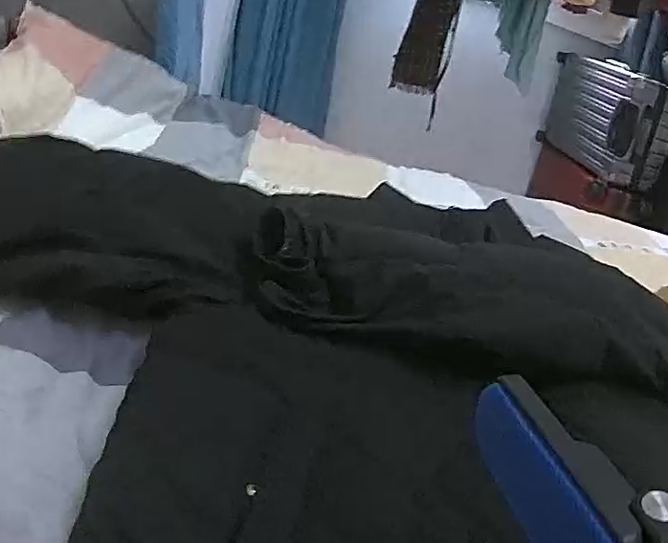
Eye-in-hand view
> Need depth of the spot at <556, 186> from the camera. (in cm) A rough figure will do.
Around 230cm.
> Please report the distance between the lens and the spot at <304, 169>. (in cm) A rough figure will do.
I'd say 87cm.
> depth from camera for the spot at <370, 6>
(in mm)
Roughly 2158mm.
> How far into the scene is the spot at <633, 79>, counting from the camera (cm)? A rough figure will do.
180cm.
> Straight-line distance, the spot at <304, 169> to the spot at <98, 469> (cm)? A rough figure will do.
Approximately 64cm.
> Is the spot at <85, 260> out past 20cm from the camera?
Yes
